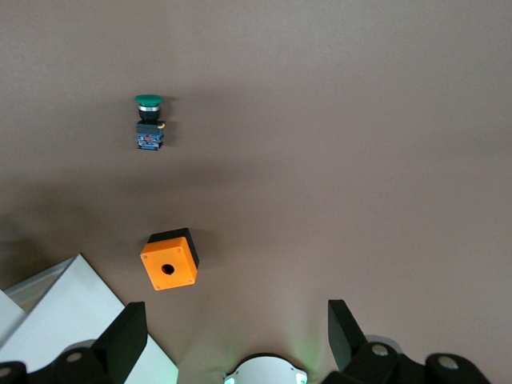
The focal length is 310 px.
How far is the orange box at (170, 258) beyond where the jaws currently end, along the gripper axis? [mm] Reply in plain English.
The along-axis distance from the fingertips to the orange box at (170, 258) works out to 340 mm.
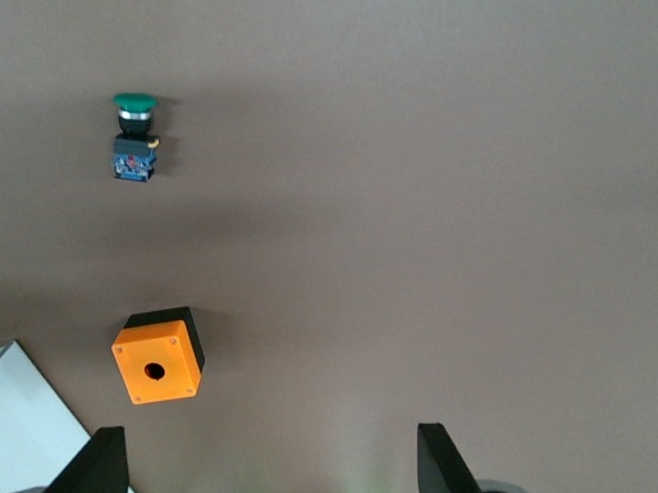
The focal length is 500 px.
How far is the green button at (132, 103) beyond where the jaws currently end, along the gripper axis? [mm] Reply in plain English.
The along-axis distance from the fingertips to the green button at (132, 103) works out to 307 mm.
